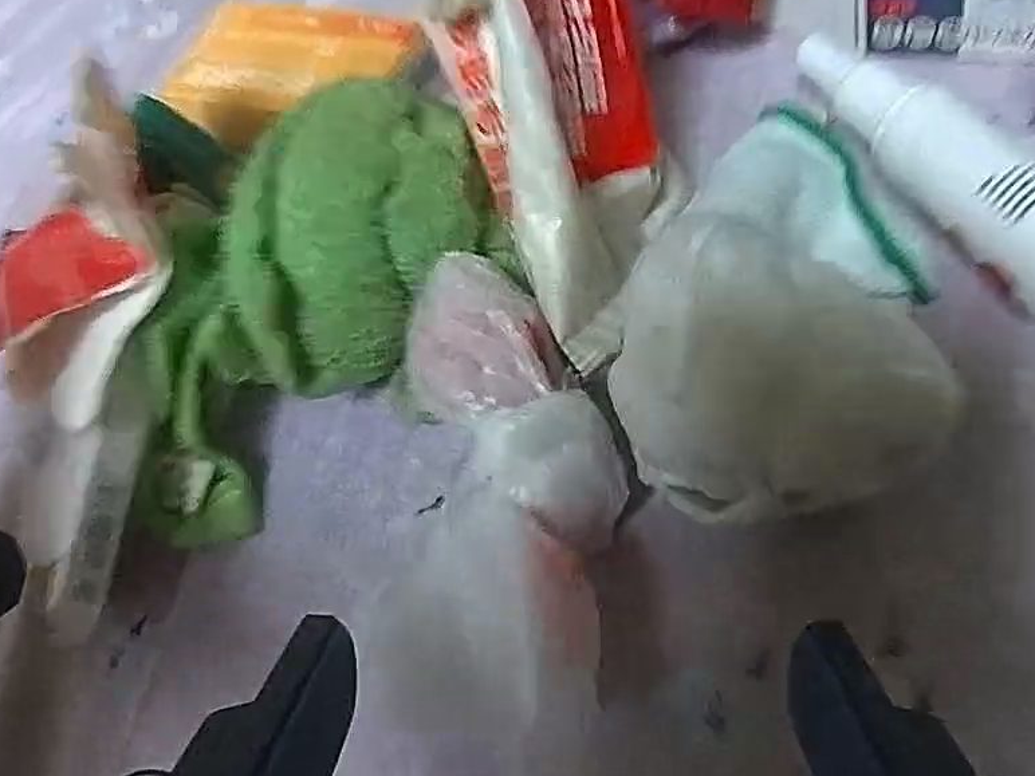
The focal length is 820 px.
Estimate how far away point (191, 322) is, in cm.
17.7
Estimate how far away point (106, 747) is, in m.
0.180
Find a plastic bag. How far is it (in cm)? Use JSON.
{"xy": [767, 388], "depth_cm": 13.4}
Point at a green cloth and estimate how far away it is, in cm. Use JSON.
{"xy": [290, 291], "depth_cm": 16.8}
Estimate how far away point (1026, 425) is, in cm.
16.4
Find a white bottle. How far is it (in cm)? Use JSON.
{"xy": [1020, 224], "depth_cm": 15.6}
